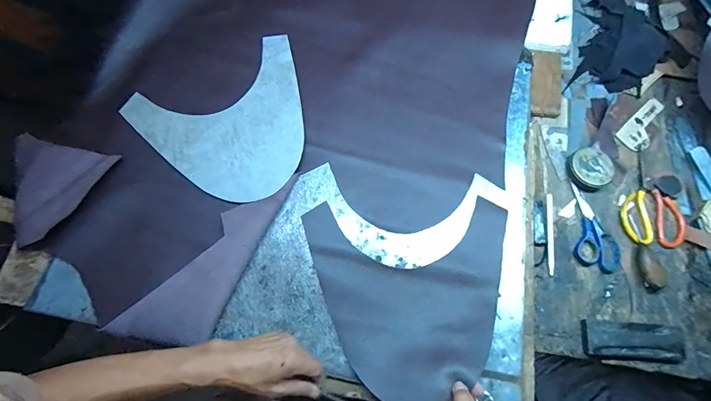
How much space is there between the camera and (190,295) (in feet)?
1.787

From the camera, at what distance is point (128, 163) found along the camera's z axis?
2.047ft

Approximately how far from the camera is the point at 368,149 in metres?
0.639

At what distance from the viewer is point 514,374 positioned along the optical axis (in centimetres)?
50.5

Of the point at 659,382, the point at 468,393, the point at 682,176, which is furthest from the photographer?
the point at 659,382

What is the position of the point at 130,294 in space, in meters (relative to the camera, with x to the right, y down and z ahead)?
(-0.363, 0.152, 0.566)

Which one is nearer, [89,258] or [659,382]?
[89,258]

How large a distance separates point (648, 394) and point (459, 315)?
0.846 meters

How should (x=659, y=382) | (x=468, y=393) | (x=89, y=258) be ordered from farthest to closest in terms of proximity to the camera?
(x=659, y=382)
(x=89, y=258)
(x=468, y=393)

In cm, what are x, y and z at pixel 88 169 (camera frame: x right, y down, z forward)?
(-45.9, -5.3, 60.2)

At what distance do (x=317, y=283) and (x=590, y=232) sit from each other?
0.475 m

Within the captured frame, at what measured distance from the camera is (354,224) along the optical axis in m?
0.597

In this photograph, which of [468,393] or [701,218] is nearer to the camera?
[468,393]

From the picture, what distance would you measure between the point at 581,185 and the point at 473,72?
0.960 ft

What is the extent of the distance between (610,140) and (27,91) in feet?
5.801

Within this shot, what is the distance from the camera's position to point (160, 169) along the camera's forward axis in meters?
0.624

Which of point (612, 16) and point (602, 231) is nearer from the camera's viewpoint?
point (602, 231)

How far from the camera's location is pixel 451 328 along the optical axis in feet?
1.696

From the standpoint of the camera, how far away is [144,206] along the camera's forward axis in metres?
0.604

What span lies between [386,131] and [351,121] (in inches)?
2.71

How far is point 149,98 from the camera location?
676mm

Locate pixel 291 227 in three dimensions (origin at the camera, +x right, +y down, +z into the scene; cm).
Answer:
(-10.9, 4.5, 59.4)

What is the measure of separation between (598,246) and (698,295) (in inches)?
7.28
